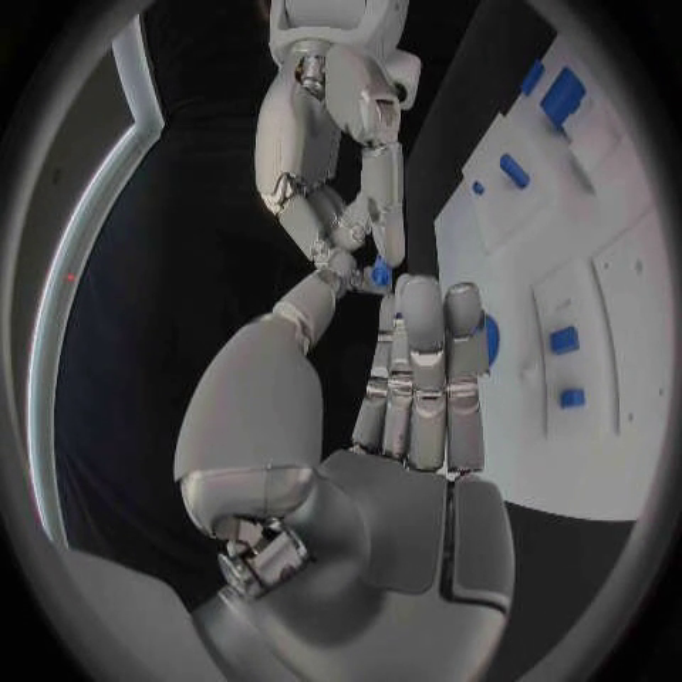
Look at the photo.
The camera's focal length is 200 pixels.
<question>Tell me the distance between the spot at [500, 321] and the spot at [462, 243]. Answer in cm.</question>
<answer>13.5 centimetres</answer>
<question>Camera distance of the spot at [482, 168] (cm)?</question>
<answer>19.1 centimetres</answer>
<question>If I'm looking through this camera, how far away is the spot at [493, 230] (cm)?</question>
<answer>18.3 centimetres</answer>
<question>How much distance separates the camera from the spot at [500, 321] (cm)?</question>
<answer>17.6 centimetres</answer>
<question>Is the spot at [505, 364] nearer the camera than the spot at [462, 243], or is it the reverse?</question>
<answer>the spot at [505, 364]</answer>
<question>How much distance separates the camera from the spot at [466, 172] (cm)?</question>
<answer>22.8 centimetres</answer>
